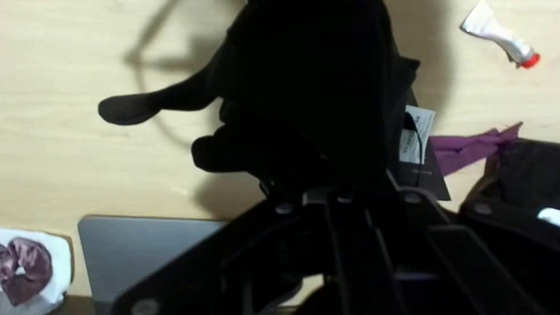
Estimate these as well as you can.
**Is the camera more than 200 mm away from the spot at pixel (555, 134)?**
yes

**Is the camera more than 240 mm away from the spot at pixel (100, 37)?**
yes

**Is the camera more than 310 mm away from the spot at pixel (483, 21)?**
yes

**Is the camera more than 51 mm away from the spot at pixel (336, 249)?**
yes

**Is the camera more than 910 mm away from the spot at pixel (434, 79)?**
no

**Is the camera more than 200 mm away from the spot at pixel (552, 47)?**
yes

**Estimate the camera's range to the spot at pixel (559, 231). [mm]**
113 mm

